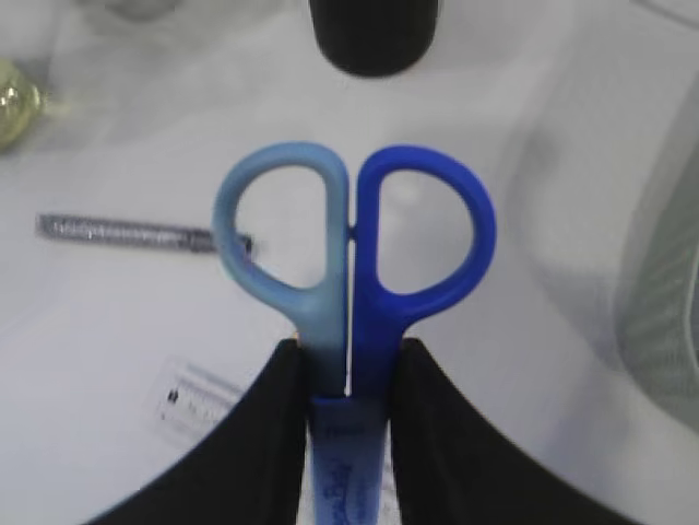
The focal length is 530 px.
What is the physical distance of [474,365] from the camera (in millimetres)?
289

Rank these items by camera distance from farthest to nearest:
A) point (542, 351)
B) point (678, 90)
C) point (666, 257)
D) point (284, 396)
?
point (678, 90) → point (542, 351) → point (666, 257) → point (284, 396)

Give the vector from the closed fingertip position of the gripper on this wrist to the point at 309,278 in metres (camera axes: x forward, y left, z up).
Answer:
(0.189, 0.023, 0.004)

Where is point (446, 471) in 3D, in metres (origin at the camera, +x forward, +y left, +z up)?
(0.070, -0.012, -0.030)

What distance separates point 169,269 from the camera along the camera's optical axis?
1.046 feet

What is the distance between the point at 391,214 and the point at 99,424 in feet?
0.656

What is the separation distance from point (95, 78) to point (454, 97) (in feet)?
0.784

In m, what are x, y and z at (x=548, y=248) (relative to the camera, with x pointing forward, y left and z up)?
(0.304, -0.111, -0.004)

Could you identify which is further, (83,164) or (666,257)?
(83,164)

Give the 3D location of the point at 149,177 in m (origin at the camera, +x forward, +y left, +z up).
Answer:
(0.338, 0.127, 0.040)

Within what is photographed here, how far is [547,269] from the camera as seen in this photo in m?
0.301

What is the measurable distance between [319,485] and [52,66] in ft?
1.183

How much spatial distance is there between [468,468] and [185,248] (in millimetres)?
270

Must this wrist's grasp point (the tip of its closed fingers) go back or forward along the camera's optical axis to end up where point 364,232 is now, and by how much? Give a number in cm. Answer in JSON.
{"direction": "back", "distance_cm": 1.8}

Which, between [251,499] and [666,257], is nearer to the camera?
[251,499]

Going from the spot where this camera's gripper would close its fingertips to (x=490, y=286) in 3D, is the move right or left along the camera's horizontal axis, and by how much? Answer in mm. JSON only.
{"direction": "right", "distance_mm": 79}

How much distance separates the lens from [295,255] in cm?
31.5

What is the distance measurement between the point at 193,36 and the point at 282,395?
33.5cm

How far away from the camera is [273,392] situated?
0.301ft

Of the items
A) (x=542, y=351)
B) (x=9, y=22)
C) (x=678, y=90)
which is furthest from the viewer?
(x=9, y=22)

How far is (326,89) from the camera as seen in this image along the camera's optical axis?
1.136 ft

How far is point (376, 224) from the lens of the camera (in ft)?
0.339

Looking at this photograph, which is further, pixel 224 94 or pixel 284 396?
pixel 224 94

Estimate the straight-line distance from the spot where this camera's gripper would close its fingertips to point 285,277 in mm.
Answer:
194

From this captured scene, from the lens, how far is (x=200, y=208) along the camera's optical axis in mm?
329

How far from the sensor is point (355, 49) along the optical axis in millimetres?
317

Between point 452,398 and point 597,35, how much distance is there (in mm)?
326
